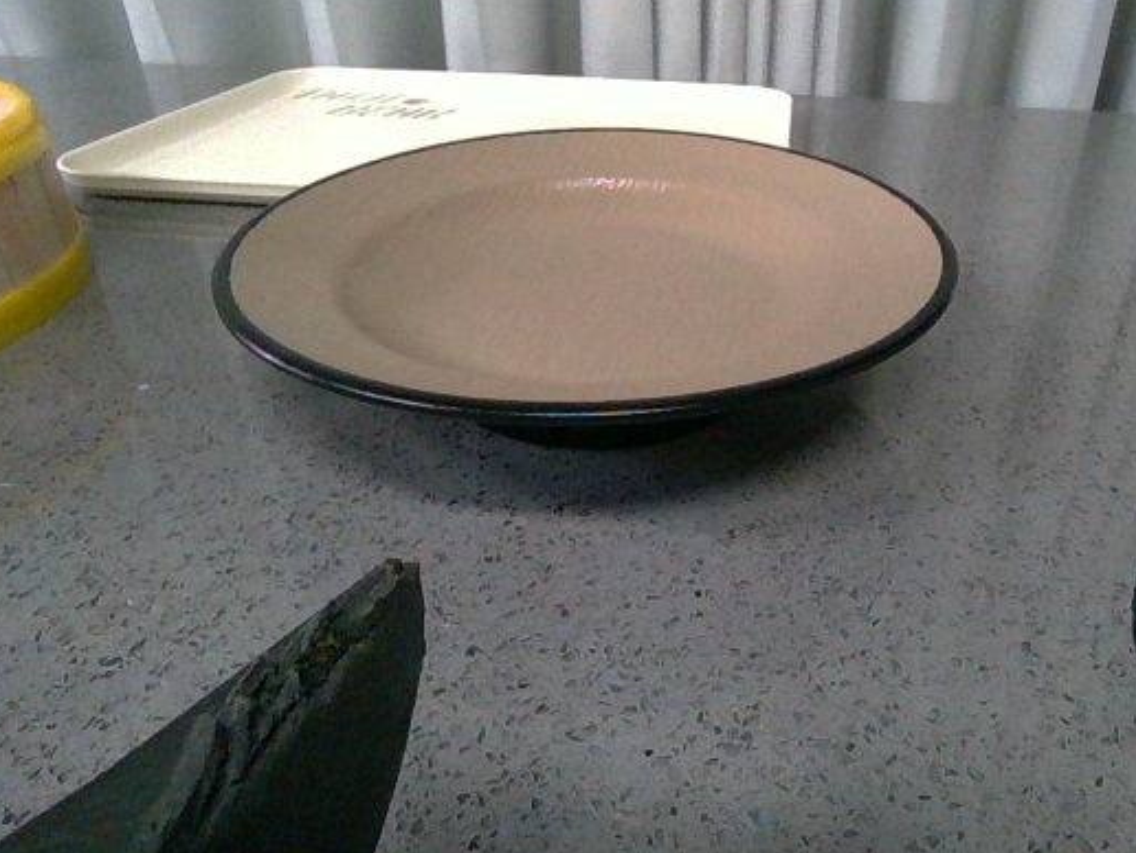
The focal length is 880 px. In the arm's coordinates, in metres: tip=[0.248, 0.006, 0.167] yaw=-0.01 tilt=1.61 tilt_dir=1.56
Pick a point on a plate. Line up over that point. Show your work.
Plate: at (552, 286)
Going straight down, the gripper lands: below the image
Error right in the image ~ -0.058 m
Error up in the image ~ 0.215 m
Image right, in the arm's axes = (cos(yaw), sin(yaw)) = (cos(-0.01), sin(-0.01)) = (1.000, -0.010)
Image up, in the arm's axes = (-sin(yaw), cos(yaw)) = (0.010, 1.000)
Move = error right * image right + error up * image up = -0.058 * (1.000, -0.010) + 0.215 * (0.010, 1.000) = (-0.056, 0.216) m
Goal = tip + move = (0.248, 0.006) + (-0.056, 0.216) = (0.192, 0.222) m
Distance to move = sqrt((-0.056)**2 + 0.216**2) = 0.223 m
Already lined up (within 0.02 m)? 0.223 >= 0.02, so no
